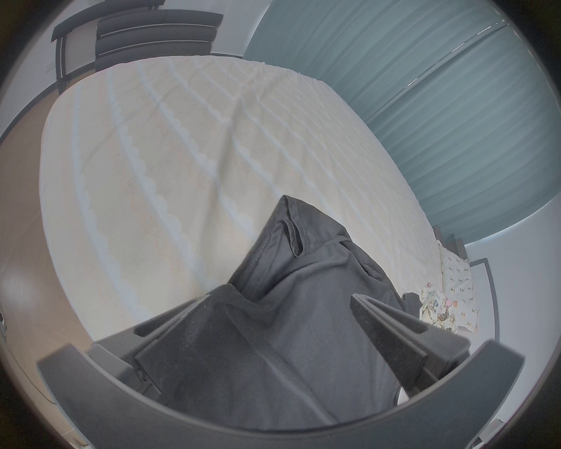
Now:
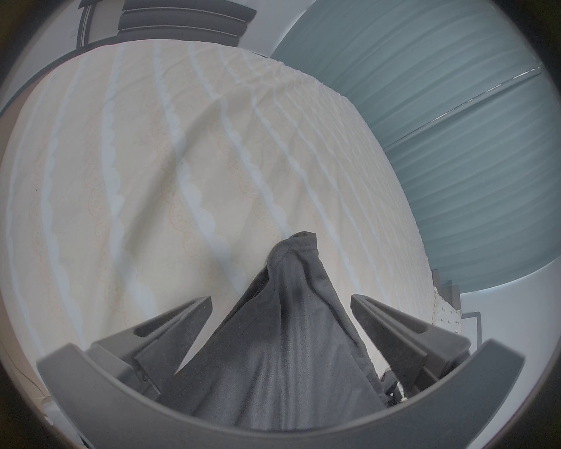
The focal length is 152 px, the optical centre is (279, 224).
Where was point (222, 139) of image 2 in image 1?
[249, 123]
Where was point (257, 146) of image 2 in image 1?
[271, 125]
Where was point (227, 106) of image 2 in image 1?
[244, 103]
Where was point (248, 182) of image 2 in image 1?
[272, 145]
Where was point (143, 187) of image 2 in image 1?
[216, 148]
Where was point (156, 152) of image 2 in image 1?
[215, 131]
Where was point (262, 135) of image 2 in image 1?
[271, 119]
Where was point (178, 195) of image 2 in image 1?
[237, 153]
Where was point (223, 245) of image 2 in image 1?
[269, 177]
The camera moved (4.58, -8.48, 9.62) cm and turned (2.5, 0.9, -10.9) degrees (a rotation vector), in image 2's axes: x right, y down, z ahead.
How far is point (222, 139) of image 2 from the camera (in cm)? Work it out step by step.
Match in image 1: (249, 123)
Lens distortion: too large to triangulate
Estimated depth: about 16.5 cm
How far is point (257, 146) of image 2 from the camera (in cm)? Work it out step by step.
Match in image 1: (271, 125)
Lens distortion: too large to triangulate
Estimated depth: about 19.4 cm
